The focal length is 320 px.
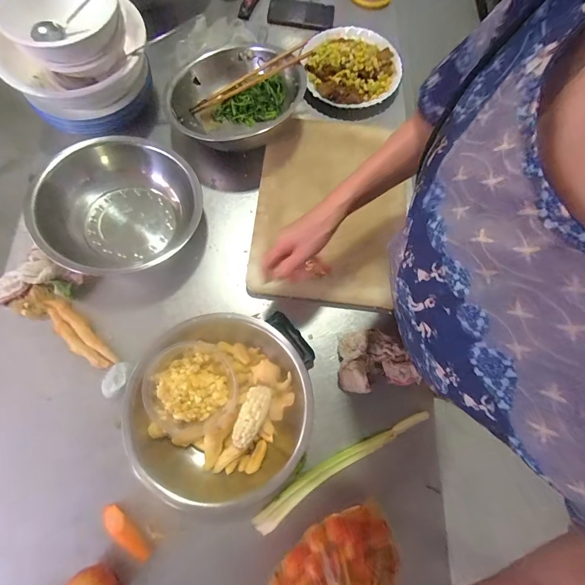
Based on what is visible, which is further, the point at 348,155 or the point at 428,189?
the point at 348,155

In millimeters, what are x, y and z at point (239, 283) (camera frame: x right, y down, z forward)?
(-103, -17, 615)

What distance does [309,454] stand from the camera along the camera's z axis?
0.543 metres

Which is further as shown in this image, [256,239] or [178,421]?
[256,239]

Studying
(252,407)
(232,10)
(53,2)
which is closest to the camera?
(252,407)

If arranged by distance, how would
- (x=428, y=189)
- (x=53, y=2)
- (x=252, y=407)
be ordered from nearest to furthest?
1. (x=428, y=189)
2. (x=252, y=407)
3. (x=53, y=2)

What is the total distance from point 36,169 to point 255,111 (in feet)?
5.614

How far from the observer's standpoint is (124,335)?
0.595 meters

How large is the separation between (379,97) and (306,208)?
322 mm

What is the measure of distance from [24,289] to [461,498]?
82.8 cm

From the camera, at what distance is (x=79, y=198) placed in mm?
557

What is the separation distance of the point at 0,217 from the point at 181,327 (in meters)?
1.767

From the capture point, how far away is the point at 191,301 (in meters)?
0.604

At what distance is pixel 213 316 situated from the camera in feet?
1.705

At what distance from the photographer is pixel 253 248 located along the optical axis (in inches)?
23.69

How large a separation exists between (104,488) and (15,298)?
36.7 centimetres

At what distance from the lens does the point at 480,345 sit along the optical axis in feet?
0.744

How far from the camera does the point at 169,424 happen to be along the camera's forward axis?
0.485m

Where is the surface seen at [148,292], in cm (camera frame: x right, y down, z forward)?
(-27.9, -0.1, 61.6)

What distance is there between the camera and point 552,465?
193 millimetres

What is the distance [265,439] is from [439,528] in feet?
0.992

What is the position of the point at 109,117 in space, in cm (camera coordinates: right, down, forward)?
(-36.8, -35.3, 64.2)

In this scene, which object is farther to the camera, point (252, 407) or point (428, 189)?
point (252, 407)
